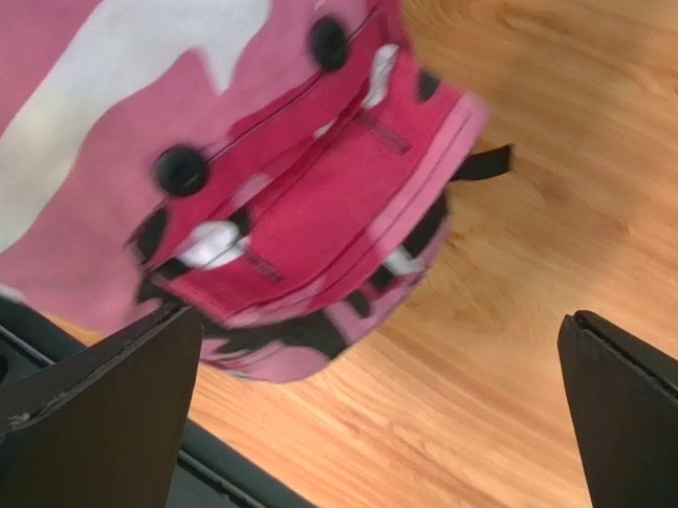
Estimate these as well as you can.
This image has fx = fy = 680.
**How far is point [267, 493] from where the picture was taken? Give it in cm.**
47.6 centimeters

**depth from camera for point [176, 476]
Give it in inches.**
19.5 inches

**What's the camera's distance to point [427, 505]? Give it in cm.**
44.1 centimeters

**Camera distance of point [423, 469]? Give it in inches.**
17.5 inches

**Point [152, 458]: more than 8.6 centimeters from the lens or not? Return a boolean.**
true

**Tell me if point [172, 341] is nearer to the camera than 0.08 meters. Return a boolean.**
false

